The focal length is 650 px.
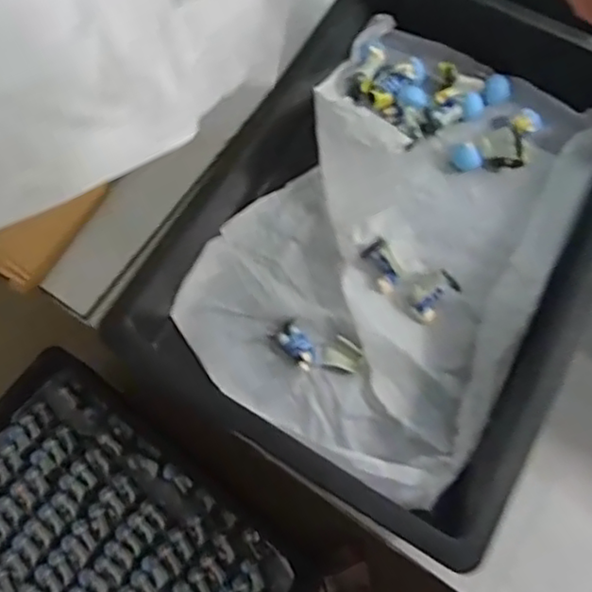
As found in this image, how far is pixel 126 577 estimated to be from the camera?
1046 millimetres

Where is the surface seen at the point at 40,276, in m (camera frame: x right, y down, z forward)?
(-0.213, -0.017, 0.530)

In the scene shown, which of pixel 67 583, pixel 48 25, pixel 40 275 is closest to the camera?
pixel 48 25

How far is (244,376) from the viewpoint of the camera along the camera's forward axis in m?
0.565

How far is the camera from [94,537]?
1.061 m

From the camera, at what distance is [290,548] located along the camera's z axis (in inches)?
41.70

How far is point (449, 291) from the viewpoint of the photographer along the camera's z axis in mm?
572

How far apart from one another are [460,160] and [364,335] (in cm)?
19.6

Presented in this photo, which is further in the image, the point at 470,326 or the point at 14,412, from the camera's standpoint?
the point at 14,412

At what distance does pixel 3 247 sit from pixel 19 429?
0.711 m

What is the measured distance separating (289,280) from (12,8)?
343 mm

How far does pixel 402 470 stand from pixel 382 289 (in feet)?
0.517

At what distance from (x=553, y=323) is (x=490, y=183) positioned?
5.84 inches

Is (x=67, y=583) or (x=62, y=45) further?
(x=67, y=583)

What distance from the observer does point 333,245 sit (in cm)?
59.9

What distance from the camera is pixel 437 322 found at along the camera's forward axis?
57.0 cm

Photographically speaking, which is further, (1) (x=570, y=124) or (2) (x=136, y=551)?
(2) (x=136, y=551)

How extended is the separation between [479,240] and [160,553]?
75.1 cm

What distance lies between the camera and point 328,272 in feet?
1.934

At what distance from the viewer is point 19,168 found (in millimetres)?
303

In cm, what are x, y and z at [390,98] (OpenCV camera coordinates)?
(9.1, -19.2, 62.1)

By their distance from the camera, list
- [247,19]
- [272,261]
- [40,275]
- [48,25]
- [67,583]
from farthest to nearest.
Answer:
[67,583]
[272,261]
[40,275]
[247,19]
[48,25]

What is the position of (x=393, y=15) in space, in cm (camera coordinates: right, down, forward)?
(9.7, -27.8, 62.9)
